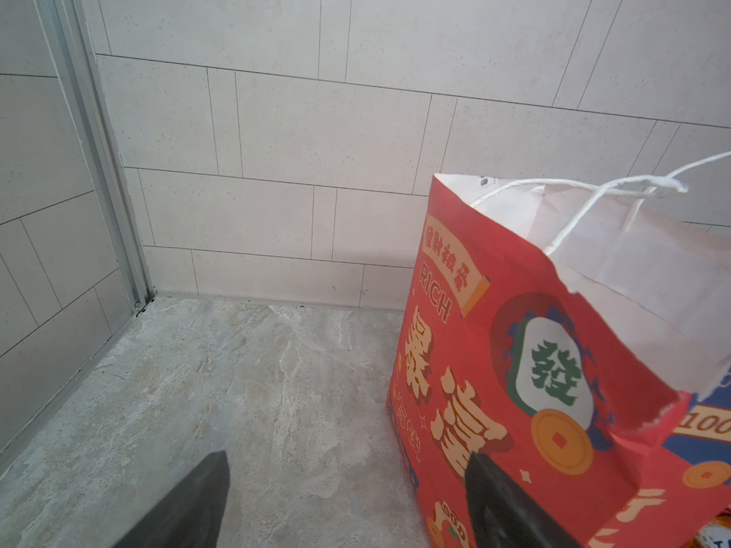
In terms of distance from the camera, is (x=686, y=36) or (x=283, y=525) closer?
(x=283, y=525)

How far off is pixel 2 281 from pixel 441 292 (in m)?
0.453

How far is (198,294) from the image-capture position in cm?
56.6

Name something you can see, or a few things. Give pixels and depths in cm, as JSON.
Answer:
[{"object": "bag", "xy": [514, 379], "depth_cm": 15.5}]

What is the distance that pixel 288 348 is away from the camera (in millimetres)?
447

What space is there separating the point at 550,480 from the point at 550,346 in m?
0.055

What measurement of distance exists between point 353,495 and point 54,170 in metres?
0.487

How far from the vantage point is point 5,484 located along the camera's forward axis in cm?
25.0

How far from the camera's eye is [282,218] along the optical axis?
51.8 centimetres

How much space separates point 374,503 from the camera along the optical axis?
0.941 feet

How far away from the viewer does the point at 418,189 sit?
51.1 cm

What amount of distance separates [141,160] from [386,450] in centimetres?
52.5

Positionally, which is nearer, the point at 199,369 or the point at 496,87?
the point at 199,369

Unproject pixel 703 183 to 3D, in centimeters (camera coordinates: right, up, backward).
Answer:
(53.9, 13.4, -53.4)

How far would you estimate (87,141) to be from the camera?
384 millimetres

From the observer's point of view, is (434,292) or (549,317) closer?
(549,317)

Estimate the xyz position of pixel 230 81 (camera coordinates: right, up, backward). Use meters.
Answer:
(-0.190, 0.249, -0.427)

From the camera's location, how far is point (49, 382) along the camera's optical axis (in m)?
0.359
